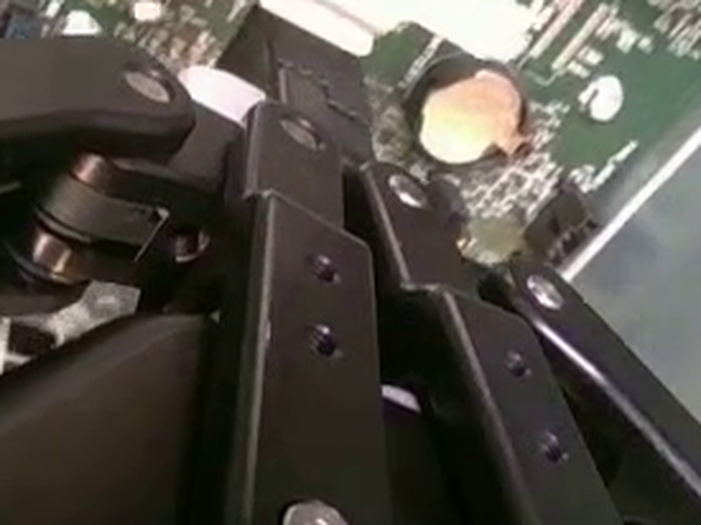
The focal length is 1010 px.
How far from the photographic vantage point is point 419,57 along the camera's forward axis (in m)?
0.183

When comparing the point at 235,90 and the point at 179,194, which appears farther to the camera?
the point at 235,90

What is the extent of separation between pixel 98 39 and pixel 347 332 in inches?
1.99

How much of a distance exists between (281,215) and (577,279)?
123 millimetres

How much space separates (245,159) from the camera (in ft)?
0.384

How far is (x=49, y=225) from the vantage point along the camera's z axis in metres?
0.104

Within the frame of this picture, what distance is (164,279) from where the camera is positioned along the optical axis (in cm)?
11.4

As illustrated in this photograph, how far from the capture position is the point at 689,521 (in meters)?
0.108

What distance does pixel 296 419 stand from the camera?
0.079 m

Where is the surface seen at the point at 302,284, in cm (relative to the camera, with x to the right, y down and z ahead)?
(-0.5, 0.2, 9.5)

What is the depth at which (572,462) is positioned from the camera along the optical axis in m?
0.094

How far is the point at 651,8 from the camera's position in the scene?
18.6 cm

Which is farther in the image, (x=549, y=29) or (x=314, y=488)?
(x=549, y=29)

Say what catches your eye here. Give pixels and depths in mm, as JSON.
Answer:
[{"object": "coin battery", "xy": [477, 108], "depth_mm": 185}]

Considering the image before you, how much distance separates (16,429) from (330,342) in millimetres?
30

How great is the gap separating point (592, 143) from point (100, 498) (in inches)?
6.01

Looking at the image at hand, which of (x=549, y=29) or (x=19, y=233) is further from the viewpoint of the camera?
(x=549, y=29)

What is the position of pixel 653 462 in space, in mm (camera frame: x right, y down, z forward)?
(32, 21, 112)
